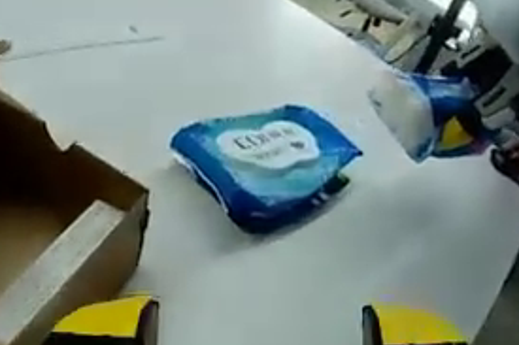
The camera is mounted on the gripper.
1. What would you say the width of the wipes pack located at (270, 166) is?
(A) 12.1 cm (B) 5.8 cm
A
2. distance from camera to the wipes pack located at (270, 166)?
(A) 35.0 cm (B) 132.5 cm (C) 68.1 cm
A
